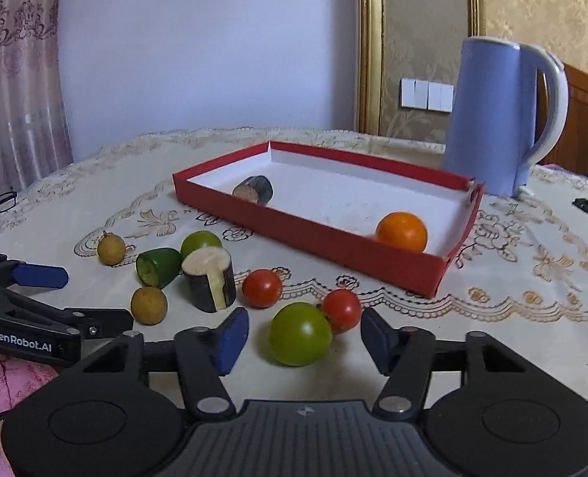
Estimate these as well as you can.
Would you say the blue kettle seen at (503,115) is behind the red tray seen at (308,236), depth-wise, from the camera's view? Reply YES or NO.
YES

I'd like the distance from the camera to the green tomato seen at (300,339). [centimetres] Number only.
15.1

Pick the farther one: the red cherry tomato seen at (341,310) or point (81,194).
point (81,194)

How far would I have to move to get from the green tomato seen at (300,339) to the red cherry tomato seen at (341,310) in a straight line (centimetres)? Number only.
3.8

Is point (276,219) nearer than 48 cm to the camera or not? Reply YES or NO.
YES

